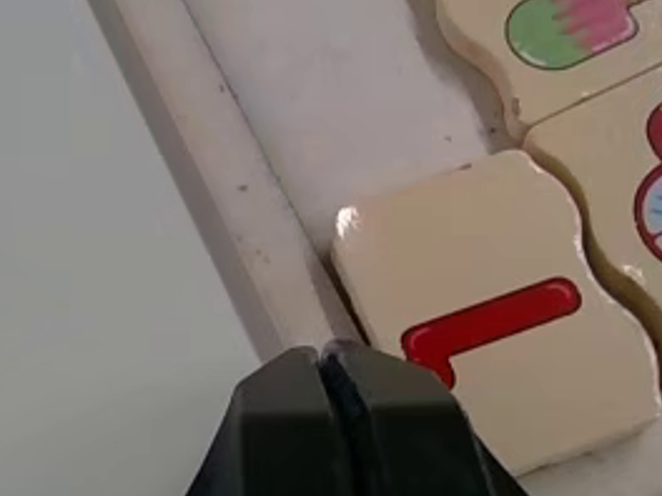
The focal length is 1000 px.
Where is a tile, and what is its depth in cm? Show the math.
Position in the image: (462, 269)
Edges: (424, 184), (572, 454)
Apparent size = √((572 − 424)² + (454 − 184)²) = 308 px
Physical size ≈ 3.6 cm
Distance from the camera = focal length × physical size / apparent size = 1000 × 3.6 / 308 = 11.7 cm
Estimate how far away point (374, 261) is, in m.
0.12
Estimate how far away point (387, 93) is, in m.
0.13
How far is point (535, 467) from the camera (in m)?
0.11
